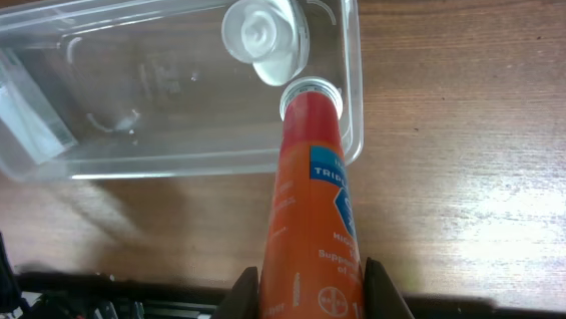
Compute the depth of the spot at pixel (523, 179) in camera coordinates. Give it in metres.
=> 0.30 m
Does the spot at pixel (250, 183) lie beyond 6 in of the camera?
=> yes
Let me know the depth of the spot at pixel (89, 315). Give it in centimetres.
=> 46 cm
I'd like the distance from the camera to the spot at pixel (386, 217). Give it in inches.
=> 14 in
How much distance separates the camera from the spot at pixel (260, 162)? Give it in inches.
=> 14 in
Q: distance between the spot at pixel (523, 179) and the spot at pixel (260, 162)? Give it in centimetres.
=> 26 cm
